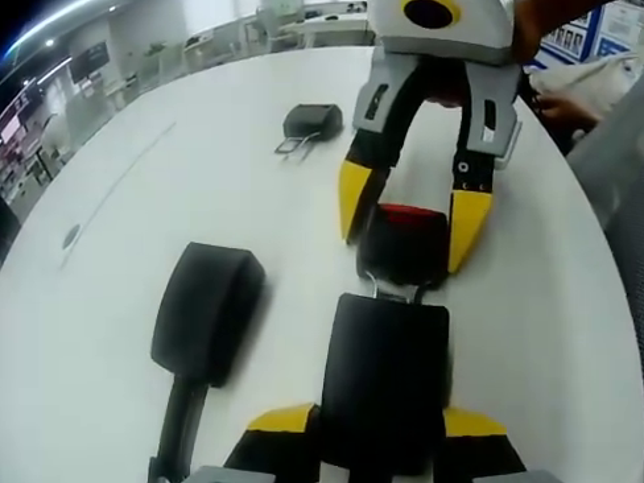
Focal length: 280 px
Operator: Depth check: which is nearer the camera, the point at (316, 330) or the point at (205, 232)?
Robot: point at (316, 330)
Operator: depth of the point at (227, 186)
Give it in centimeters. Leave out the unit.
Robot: 24.1
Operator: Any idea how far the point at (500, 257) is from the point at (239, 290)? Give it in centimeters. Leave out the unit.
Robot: 16.1
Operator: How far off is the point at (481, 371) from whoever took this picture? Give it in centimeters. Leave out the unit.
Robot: 11.5
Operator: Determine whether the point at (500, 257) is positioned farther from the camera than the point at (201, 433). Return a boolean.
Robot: True
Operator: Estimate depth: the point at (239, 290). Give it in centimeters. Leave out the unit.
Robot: 14.2
